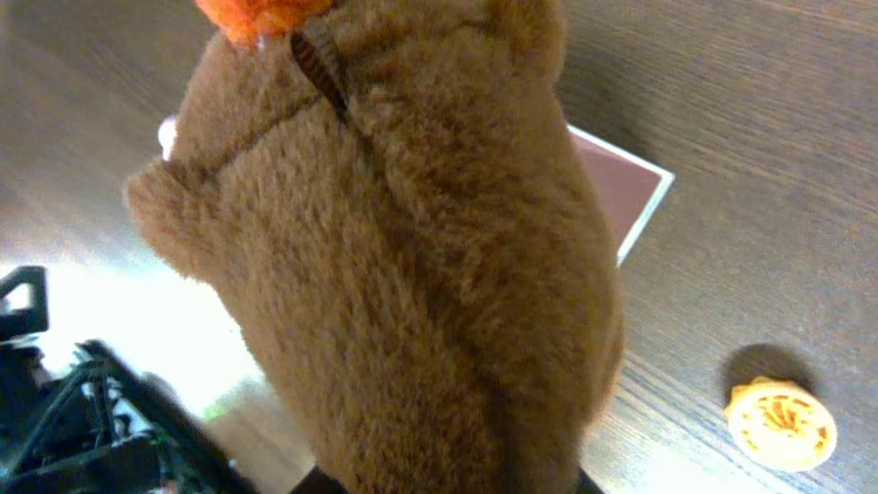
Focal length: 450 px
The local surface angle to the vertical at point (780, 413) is 75 degrees.
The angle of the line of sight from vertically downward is 23 degrees.
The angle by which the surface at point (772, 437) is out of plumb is 79 degrees.
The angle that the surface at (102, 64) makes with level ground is 0 degrees.
